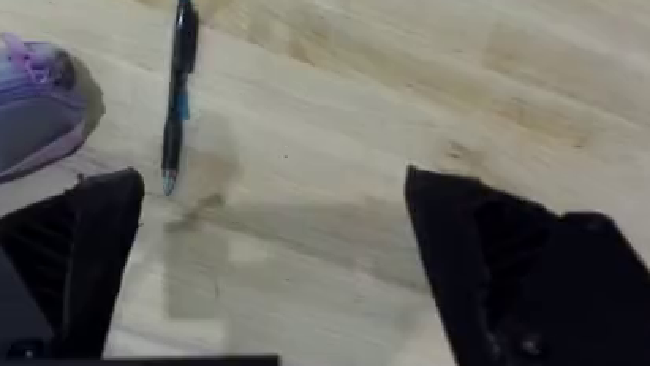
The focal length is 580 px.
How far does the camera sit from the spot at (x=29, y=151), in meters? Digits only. 0.359
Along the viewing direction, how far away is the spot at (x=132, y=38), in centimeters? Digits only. 40.7
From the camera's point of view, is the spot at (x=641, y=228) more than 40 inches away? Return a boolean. false
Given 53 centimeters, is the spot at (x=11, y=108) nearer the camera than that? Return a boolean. true
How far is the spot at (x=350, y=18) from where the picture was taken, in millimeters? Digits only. 444
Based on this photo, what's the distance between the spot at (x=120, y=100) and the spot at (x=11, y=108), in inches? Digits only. 4.0
